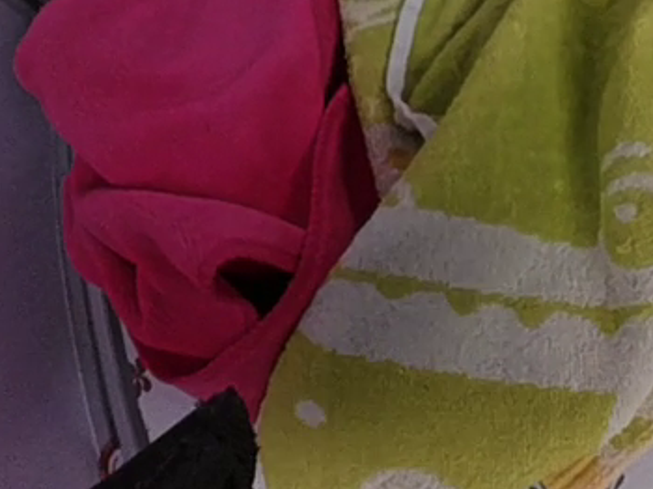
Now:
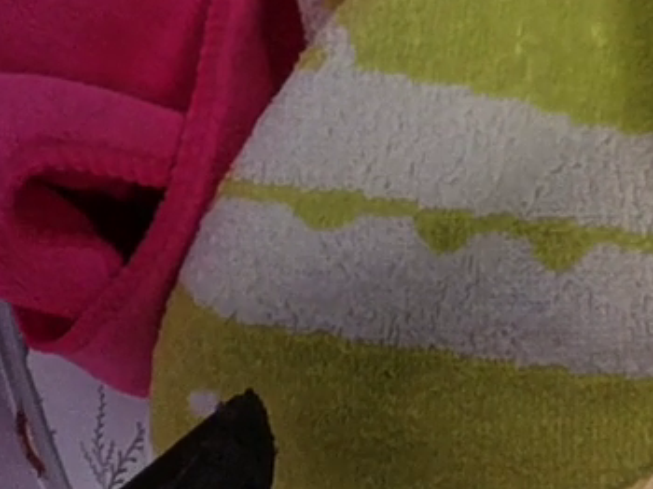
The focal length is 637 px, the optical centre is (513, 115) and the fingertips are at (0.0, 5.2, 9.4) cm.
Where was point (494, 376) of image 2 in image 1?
[491, 390]
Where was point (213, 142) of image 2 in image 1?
[322, 246]
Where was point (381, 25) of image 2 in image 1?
[430, 183]
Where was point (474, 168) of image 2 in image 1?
[481, 266]
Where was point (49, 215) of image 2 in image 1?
[224, 286]
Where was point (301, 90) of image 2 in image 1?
[383, 218]
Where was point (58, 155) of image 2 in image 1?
[243, 251]
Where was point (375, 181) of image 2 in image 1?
[424, 272]
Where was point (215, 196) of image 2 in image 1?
[327, 278]
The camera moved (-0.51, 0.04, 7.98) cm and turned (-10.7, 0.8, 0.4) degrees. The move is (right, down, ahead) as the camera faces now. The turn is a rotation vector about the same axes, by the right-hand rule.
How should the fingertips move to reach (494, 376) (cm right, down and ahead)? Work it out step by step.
In image 1: (491, 390)
Lens distortion: too large to triangulate
Depth by eye ≈ 10.5 cm
Right of the camera ≈ -0.3 cm
Down from the camera ≈ 4.6 cm
Offset = (right, down, depth) − fingertips = (-0.3, 4.6, 10.5) − (0.0, 5.2, 9.4) = (-0.3, -0.6, 1.1) cm
Would closing now pinch that exact spot? maybe
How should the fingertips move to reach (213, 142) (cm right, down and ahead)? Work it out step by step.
In image 1: (322, 246)
Lens distortion: large, but it has little effect on this depth
Without the rotation = (322, 246) rotated by (10.7, -0.8, -0.4) degrees = (317, 127)
Disparity in x = 317 − 213 = 104 px
Pixels from centre = 317 − 513 = -196 px
Depth = (focal length × move right − pixels from centre × move ahead) ÷ disparity = (637 × (-0.51) − (-196) × 7.98) ÷ 104 = (-324.87 − (-1564.08)) ÷ 104 = 1239.21 ÷ 104 = 11.9 cm
Right of the camera ≈ -6.1 cm
Down from the camera ≈ 0.6 cm
Offset = (right, down, depth) − fingertips = (-6.1, 0.6, 11.9) − (0.0, 5.2, 9.4) = (-6.1, -4.6, 2.5) cm
Would closing now pinch that exact spot? no
